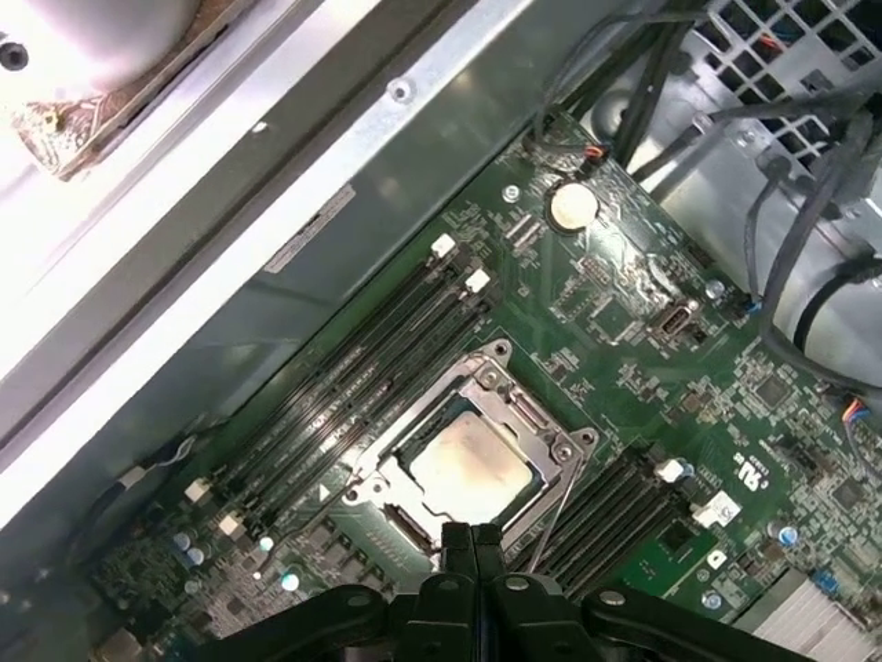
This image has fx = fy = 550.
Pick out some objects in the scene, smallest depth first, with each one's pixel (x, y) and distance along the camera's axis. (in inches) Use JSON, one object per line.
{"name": "black cable", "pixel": [859, 131], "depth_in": 6.9}
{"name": "black cable", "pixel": [571, 61], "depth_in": 8.1}
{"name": "black cable", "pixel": [834, 102], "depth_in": 8.2}
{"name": "white plastic connector", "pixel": [478, 279], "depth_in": 8.9}
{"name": "white plastic connector", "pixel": [444, 244], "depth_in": 8.9}
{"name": "white plastic connector", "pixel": [670, 470], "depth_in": 8.9}
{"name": "white plastic connector", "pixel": [199, 488], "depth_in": 9.0}
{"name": "white plastic connector", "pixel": [230, 526], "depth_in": 9.0}
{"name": "black cable", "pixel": [852, 440], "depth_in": 9.0}
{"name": "black memory slot", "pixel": [425, 319], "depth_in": 9.6}
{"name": "black memory slot", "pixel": [359, 348], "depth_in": 9.6}
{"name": "white plastic connector", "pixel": [721, 509], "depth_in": 9.6}
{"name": "green motherboard", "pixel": [709, 469], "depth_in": 9.7}
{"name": "black cable", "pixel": [857, 272], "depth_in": 9.8}
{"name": "black cable", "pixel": [638, 115], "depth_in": 9.9}
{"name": "black cable", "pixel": [777, 170], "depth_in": 10.1}

